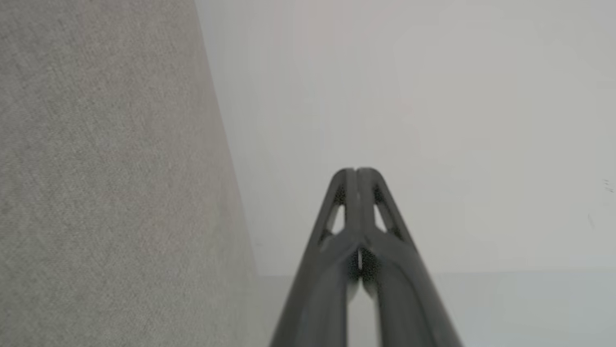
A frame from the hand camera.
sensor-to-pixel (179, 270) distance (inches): 13.2
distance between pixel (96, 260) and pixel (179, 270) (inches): 4.0
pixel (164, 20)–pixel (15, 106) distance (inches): 6.0
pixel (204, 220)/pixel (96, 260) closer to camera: pixel (96, 260)
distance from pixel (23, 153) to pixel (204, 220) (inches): 8.0
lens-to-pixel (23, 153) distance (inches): 7.4
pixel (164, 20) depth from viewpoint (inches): 12.1
